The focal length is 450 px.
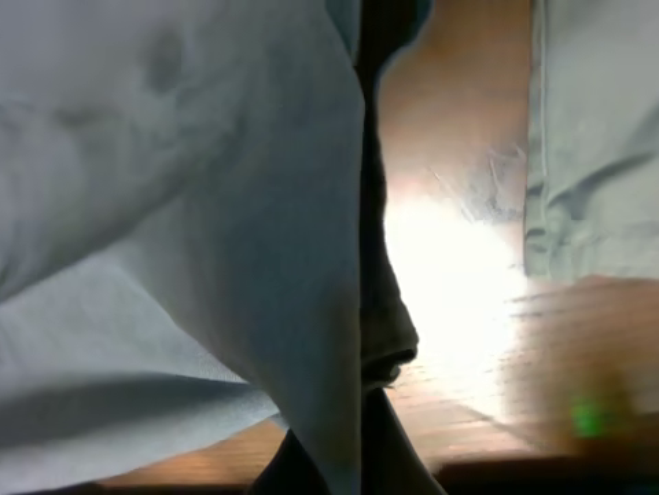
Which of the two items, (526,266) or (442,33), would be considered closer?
(442,33)

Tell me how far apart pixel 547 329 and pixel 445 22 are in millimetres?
145

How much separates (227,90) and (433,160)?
0.090 meters

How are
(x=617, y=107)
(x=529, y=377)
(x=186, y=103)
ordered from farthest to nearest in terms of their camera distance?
1. (x=529, y=377)
2. (x=186, y=103)
3. (x=617, y=107)

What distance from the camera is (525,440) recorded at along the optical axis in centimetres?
24.2

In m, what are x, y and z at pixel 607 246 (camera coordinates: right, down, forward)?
(0.118, 0.000, 0.183)

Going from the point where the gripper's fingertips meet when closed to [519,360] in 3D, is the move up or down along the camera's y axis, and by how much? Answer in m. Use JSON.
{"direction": "down", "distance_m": 0.023}

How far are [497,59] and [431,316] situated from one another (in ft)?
0.399

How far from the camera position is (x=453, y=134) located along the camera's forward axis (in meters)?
0.183

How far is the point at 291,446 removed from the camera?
64 mm

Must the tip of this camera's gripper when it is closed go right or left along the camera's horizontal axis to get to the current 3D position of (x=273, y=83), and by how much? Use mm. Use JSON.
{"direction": "left", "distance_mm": 25}

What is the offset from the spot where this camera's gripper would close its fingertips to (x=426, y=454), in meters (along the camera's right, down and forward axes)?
(0.055, 0.091, 0.172)

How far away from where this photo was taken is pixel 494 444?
0.249 meters

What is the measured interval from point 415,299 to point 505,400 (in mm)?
77

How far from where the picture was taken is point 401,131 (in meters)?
0.188

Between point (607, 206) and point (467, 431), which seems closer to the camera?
point (607, 206)

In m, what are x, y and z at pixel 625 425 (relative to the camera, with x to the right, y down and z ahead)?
(0.151, 0.091, 0.220)

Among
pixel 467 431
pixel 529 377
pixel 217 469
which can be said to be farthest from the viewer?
pixel 217 469

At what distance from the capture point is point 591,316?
0.200 metres

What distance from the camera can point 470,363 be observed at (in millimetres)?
229

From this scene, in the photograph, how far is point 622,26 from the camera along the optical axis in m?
0.149

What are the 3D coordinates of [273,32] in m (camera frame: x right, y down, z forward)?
(-0.021, -0.082, 0.171)

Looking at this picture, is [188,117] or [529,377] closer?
[188,117]

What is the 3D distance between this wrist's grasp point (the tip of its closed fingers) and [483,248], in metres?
0.129

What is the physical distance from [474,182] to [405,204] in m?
0.032

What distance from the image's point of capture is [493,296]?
20.9 centimetres

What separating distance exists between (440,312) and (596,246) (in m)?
0.077
